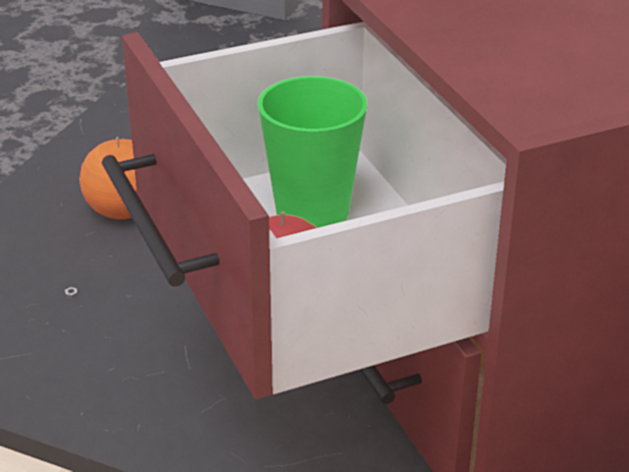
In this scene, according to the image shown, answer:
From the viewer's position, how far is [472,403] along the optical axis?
898mm

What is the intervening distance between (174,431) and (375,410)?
0.526 feet

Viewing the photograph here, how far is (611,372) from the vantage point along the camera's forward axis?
911 millimetres

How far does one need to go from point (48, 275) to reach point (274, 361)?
0.444m

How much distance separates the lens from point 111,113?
1.421 meters

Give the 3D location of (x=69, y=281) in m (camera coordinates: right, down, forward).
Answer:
(-0.221, 0.041, 1.179)

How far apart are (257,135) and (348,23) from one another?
109 millimetres

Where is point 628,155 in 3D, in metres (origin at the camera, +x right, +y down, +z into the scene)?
(0.192, -0.049, 0.799)

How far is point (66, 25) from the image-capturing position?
126.59 inches

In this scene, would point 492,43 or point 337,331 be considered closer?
point 337,331

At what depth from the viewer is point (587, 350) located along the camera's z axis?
0.886 m

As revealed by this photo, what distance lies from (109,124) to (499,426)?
66.5cm

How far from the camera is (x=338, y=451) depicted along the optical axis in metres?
1.007

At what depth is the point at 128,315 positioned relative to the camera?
1141mm

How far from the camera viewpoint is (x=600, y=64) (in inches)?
33.34

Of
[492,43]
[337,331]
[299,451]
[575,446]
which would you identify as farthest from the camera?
[299,451]

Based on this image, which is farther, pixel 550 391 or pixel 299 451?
pixel 299 451
